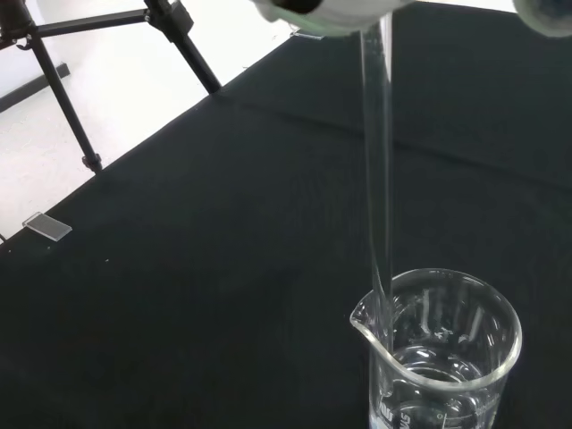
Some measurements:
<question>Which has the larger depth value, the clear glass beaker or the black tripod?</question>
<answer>The black tripod.</answer>
